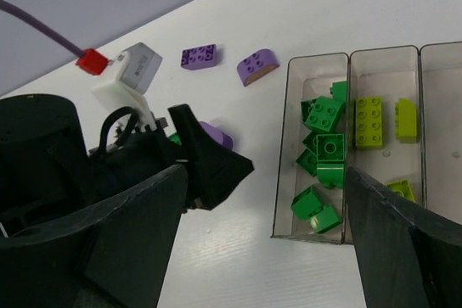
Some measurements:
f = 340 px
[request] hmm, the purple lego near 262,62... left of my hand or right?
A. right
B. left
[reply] B
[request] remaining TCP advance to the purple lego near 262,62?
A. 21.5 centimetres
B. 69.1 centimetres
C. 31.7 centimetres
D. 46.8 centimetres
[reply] C
